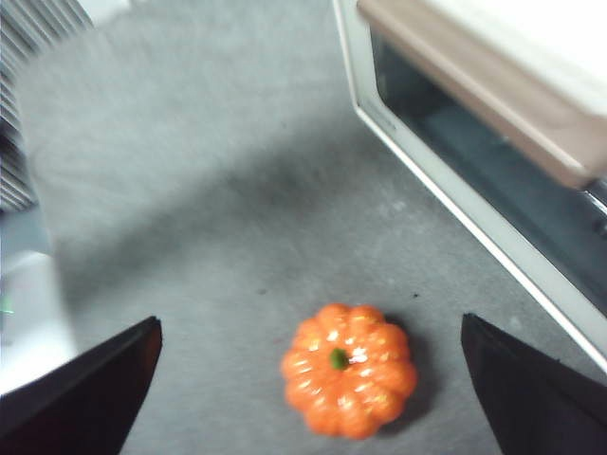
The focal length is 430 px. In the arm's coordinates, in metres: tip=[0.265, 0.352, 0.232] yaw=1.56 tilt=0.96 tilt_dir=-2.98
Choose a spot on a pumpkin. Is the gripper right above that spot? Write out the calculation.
Pumpkin: at (348, 382)
Spot straight below the gripper: (373, 416)
Offset right in the image ~ -0.013 m
Offset up in the image ~ 0.018 m
Image right, in the arm's axes = (cos(yaw), sin(yaw)) = (cos(1.56), sin(1.56)) = (0.011, 1.000)
Image up, in the arm's axes = (-sin(yaw), cos(yaw)) = (-1.000, 0.011)
Move = offset right * image right + offset up * image up = -0.013 * (0.011, 1.000) + 0.018 * (-1.000, 0.011) = (-0.018, -0.013) m
New position = tip + move = (0.265, 0.352) + (-0.018, -0.013) = (0.247, 0.339) m
Length of the move = sqrt((-0.018)**2 + (-0.013)**2) = 0.022 m
Lined up (within 0.02 m)? 0.022 >= 0.02, so no
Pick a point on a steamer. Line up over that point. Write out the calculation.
Steamer: at (455, 199)
Spot straight below the gripper: (373, 416)
Offset right in the image ~ 0.069 m
Offset up in the image ~ 0.144 m
Image right, in the arm's axes = (cos(yaw), sin(yaw)) = (cos(1.56), sin(1.56)) = (0.011, 1.000)
Image up, in the arm's axes = (-sin(yaw), cos(yaw)) = (-1.000, 0.011)
Move = offset right * image right + offset up * image up = 0.069 * (0.011, 1.000) + 0.144 * (-1.000, 0.011) = (-0.143, 0.071) m
New position = tip + move = (0.265, 0.352) + (-0.143, 0.071) = (0.122, 0.423) m
Length of the move = sqrt((-0.143)**2 + 0.071**2) = 0.160 m
Lined up before moving (within 0.02 m)? 0.160 >= 0.02, so no
